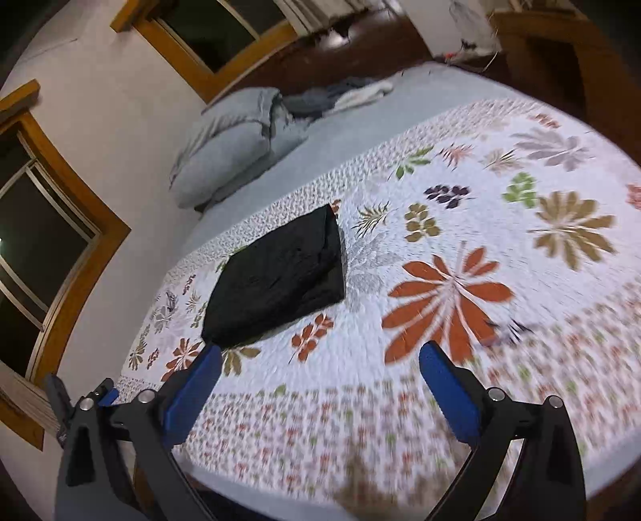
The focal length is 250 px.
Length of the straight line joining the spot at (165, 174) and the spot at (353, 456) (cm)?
Somewhere around 243.6 cm.
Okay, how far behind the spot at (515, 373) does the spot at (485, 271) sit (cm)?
Depth difference is 8.5 cm.
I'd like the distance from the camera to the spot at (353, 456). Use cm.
Somewhere near 21.9 cm.
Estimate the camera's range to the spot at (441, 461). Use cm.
About 16.7 cm.
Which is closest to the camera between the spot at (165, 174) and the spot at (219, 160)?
It looks like the spot at (219, 160) is nearer.
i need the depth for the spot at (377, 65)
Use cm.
Approximately 123.2 cm.
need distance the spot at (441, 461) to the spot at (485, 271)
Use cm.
roughly 22.8 cm
